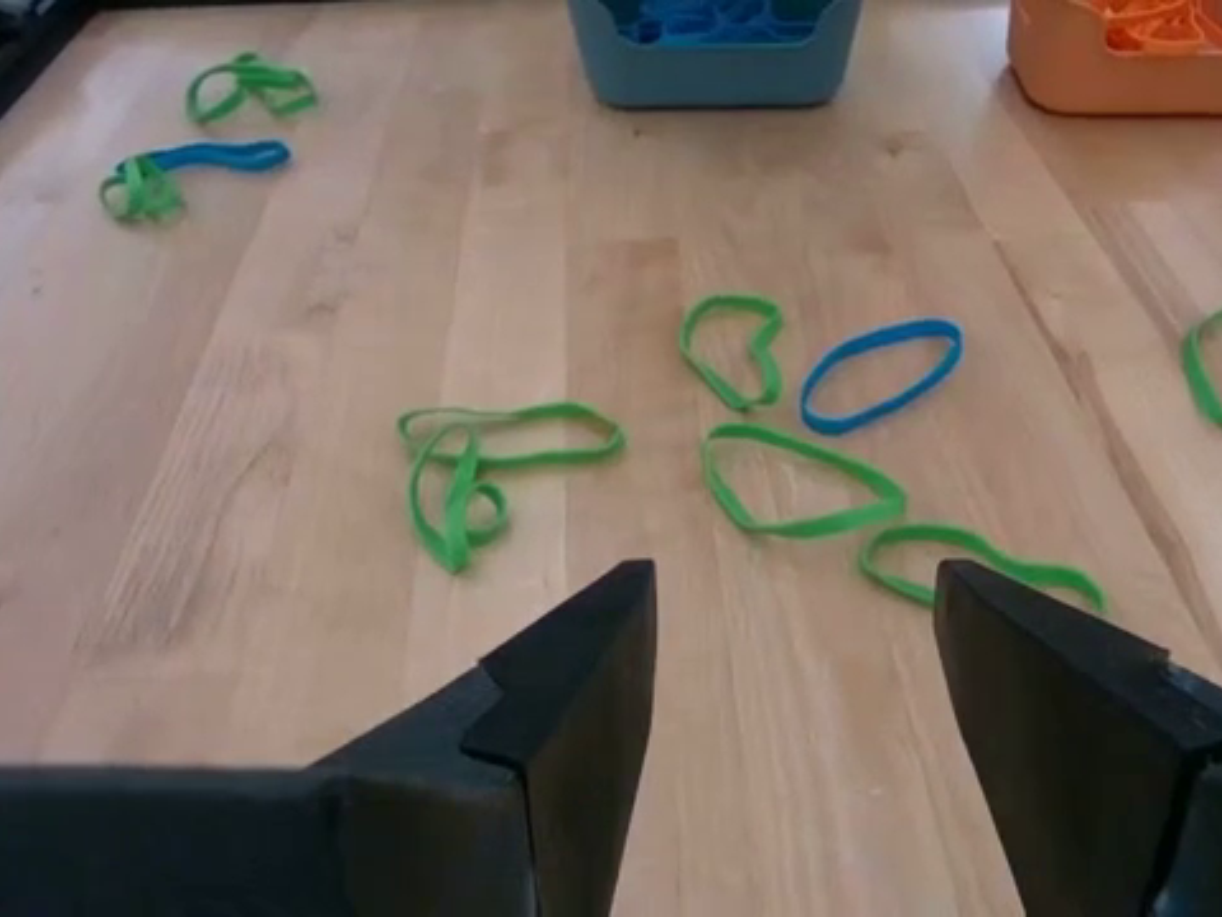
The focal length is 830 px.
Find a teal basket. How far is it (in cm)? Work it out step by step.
Pixel: (780, 75)
Edge pixels: (581, 54), (849, 54)
Size in pixels = 849 - 581 = 268 px
Physical size ≈ 13.6 cm
Distance from the camera = focal length * physical size / size in pixels = 830 * 13.6 / 268 = 42.1 cm
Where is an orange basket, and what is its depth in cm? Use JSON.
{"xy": [1108, 54], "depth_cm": 40.3}
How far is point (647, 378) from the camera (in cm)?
31.0
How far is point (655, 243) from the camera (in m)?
0.36
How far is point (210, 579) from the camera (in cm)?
25.3
